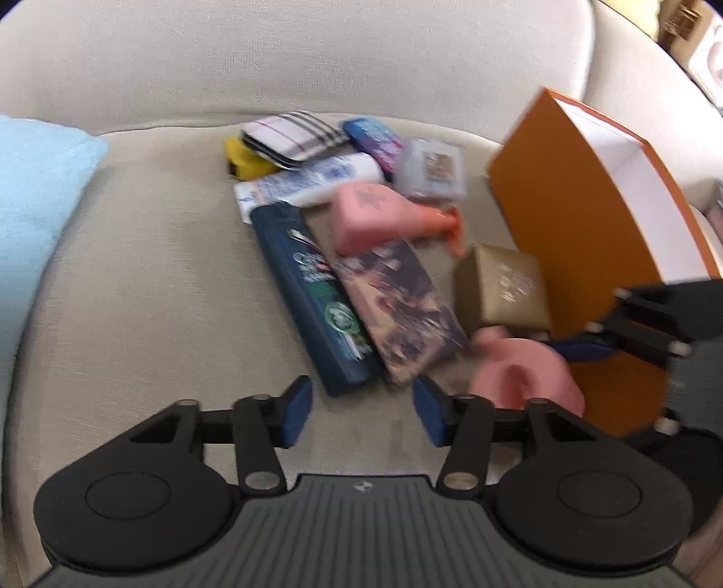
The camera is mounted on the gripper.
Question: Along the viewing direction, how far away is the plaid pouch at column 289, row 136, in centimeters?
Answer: From the lens, the plaid pouch at column 289, row 136 is about 24.3cm away.

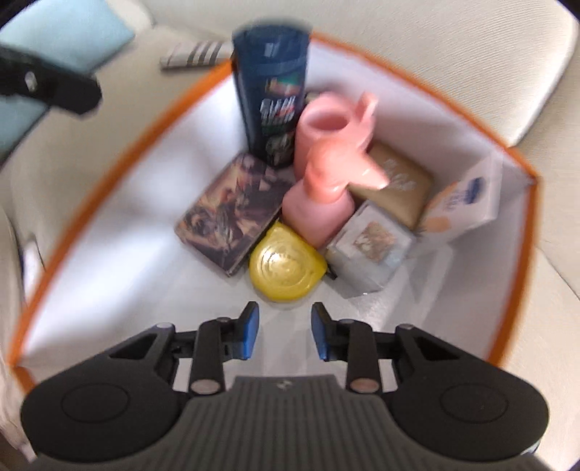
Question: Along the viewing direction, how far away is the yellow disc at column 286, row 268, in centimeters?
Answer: From the lens, the yellow disc at column 286, row 268 is about 21.3cm away.

